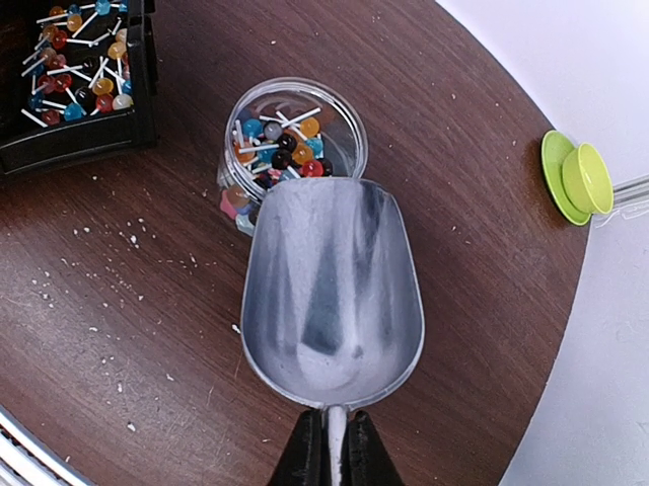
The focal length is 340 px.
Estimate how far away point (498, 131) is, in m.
0.40
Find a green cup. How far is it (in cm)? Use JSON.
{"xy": [582, 157], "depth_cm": 42.5}
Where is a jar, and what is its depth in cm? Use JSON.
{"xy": [276, 101], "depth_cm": 21.3}
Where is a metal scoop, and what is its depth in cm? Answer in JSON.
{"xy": [332, 314], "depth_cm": 12.9}
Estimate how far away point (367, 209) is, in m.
0.15
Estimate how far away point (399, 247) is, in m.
0.13
